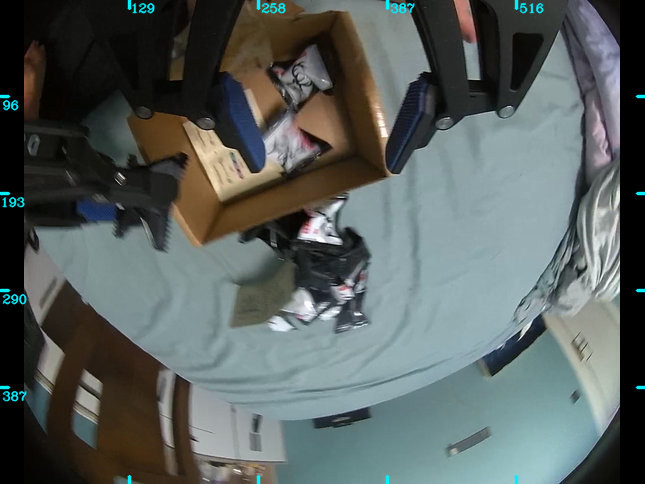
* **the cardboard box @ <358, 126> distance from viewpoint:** 185 millimetres.
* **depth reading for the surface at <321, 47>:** 151 millimetres.
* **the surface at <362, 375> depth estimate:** 512 millimetres.
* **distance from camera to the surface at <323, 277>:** 242 millimetres.
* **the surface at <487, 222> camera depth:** 298 millimetres.
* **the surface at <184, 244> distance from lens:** 247 millimetres.
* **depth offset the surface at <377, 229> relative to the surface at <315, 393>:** -265 millimetres.
